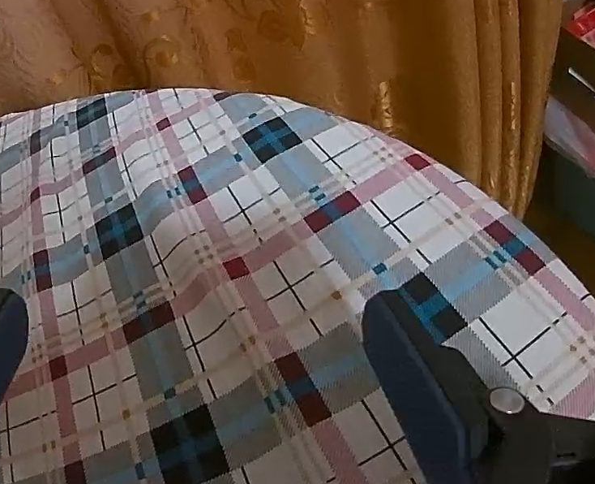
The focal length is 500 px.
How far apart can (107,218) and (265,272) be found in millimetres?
89

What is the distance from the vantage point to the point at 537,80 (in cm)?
60.7

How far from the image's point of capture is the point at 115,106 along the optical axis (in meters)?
0.28

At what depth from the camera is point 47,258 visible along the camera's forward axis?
0.693 ft

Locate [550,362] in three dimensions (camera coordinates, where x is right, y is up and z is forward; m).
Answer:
(0.074, -0.037, 0.129)

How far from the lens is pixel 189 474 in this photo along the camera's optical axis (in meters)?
0.14

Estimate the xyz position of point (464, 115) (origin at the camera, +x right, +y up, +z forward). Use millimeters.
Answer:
(214, 147, 586)

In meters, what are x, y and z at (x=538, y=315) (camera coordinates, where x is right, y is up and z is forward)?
(0.075, -0.025, 0.140)

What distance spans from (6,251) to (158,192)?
0.09 metres

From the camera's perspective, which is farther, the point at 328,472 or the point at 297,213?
the point at 297,213

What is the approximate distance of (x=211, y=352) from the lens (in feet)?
0.54

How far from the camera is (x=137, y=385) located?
163mm

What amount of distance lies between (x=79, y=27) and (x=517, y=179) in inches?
25.67

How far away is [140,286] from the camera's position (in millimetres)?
191

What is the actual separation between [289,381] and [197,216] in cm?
8.6

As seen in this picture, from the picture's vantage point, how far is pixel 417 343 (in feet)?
0.33

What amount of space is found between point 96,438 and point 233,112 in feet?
0.54

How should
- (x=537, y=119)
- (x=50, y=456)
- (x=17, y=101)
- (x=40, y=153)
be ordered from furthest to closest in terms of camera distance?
(x=537, y=119), (x=17, y=101), (x=40, y=153), (x=50, y=456)

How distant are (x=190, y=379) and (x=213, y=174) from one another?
0.313 feet

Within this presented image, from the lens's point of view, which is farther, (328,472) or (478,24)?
(478,24)

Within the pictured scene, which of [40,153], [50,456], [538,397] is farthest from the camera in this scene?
[40,153]

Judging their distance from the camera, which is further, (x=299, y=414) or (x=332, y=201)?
(x=332, y=201)

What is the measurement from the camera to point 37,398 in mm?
165
